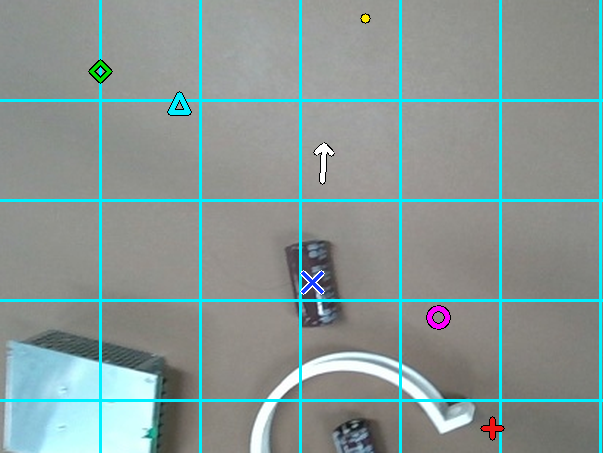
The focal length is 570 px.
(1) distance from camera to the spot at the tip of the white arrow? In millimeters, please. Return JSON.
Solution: {"estimate_mm": 428}
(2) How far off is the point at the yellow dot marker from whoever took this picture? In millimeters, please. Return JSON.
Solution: {"estimate_mm": 413}
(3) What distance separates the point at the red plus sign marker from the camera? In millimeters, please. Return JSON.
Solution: {"estimate_mm": 411}
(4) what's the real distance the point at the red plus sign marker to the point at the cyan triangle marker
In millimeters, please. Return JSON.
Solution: {"estimate_mm": 347}
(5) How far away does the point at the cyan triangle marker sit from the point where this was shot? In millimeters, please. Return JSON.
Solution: {"estimate_mm": 455}
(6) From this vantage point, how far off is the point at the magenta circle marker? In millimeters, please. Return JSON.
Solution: {"estimate_mm": 415}
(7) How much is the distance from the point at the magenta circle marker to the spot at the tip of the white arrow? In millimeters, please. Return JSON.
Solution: {"estimate_mm": 154}
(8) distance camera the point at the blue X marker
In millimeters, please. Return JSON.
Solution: {"estimate_mm": 411}
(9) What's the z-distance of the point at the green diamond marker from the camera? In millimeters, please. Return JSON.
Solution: {"estimate_mm": 470}
